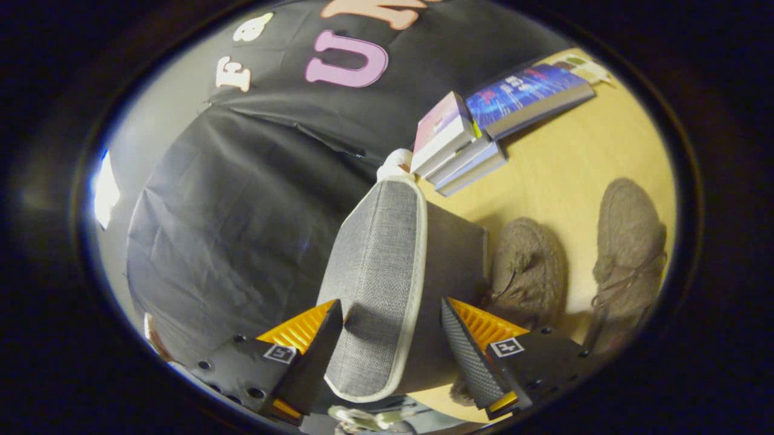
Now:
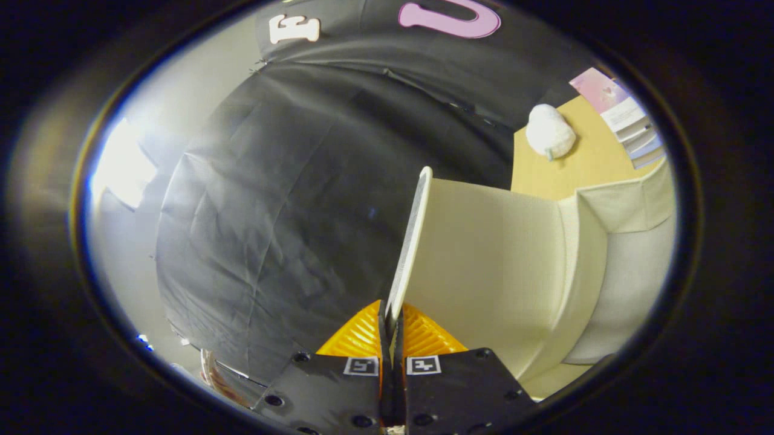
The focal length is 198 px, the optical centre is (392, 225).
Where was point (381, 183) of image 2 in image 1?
[281, 223]
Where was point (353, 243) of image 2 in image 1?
[263, 268]
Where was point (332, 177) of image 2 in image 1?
[248, 219]
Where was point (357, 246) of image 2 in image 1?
[266, 270]
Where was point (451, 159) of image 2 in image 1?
[335, 203]
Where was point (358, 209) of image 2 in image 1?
[266, 243]
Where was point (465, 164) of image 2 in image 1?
[347, 204]
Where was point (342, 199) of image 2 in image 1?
[255, 236]
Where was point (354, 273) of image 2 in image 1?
[266, 289]
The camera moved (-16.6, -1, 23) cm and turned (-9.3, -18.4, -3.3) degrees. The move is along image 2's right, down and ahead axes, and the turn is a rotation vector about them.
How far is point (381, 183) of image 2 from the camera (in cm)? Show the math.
In image 1: (281, 223)
Lens distortion: too large to triangulate
Depth ≈ 57.9 cm
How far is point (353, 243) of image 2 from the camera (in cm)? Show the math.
In image 1: (263, 268)
Lens distortion: too large to triangulate
Depth ≈ 55.5 cm
